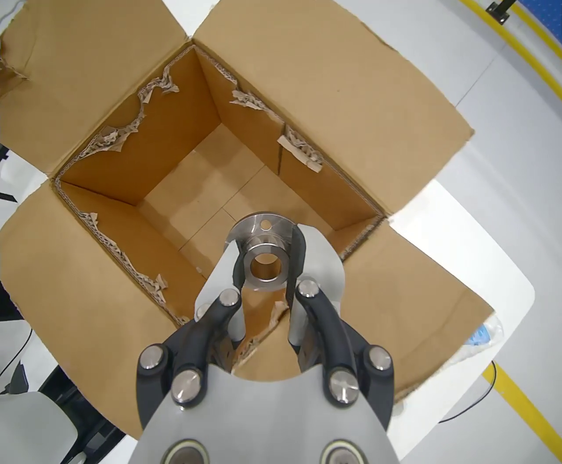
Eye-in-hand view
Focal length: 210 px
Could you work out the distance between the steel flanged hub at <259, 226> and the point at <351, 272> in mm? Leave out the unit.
132
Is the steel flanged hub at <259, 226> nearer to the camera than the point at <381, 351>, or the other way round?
point at <381, 351>
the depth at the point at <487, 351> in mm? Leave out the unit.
369
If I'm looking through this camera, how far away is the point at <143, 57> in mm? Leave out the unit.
214
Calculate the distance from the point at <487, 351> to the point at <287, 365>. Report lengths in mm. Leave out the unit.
431
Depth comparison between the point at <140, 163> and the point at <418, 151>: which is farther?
point at <140, 163>
